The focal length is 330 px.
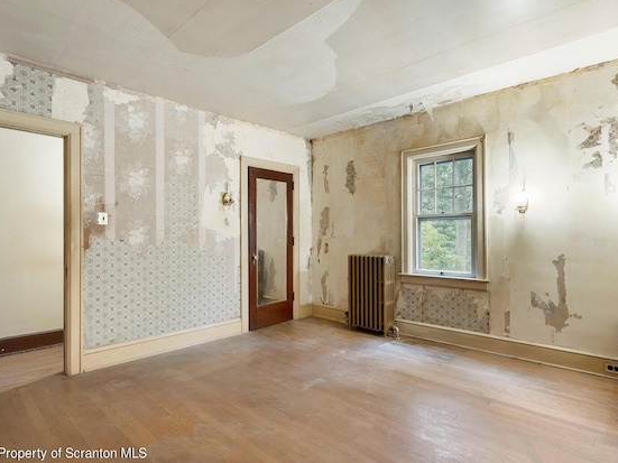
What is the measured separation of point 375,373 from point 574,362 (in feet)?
6.24

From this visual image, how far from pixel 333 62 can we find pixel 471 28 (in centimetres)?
113

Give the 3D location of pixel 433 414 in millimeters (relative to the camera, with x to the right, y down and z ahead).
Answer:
(902, 1325, 2387)

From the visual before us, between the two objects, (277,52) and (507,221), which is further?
(507,221)

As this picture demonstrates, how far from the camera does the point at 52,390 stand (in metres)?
2.83

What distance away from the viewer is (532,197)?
134 inches

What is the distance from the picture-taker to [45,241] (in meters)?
4.35

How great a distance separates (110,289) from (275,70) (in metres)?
2.73

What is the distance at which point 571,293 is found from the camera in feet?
10.4

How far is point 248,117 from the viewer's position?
4.50 metres

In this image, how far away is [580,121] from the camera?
10.3 ft

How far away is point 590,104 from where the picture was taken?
309 centimetres

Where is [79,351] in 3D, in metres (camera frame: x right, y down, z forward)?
(-2.19, 1.15, 3.18)

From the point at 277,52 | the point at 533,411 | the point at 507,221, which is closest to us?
the point at 533,411

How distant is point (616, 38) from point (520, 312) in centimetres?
253

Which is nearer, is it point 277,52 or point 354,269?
point 277,52

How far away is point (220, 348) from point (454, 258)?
302cm

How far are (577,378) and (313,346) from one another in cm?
255

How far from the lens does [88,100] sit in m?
3.32

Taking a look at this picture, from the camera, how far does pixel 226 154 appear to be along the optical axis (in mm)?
4435

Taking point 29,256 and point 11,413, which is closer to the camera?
point 11,413

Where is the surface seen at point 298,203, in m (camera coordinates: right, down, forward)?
(-0.16, -0.45, 5.37)

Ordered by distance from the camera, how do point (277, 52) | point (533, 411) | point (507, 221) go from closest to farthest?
point (533, 411) < point (277, 52) < point (507, 221)
